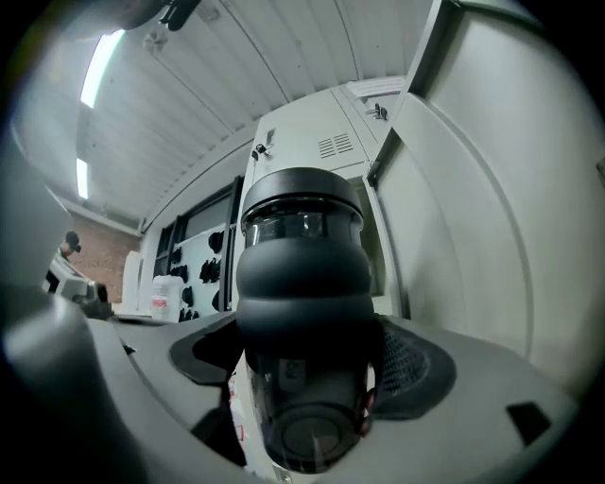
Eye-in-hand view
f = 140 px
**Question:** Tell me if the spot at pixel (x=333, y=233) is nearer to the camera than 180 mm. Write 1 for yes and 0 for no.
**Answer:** 1

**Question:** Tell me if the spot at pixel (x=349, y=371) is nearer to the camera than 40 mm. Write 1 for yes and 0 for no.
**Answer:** 0

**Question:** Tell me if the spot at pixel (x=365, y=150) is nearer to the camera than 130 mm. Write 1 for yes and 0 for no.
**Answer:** 0

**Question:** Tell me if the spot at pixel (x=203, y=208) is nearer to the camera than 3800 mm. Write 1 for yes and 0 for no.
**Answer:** 1

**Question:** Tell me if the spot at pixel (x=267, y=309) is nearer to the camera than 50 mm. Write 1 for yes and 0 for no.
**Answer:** 0

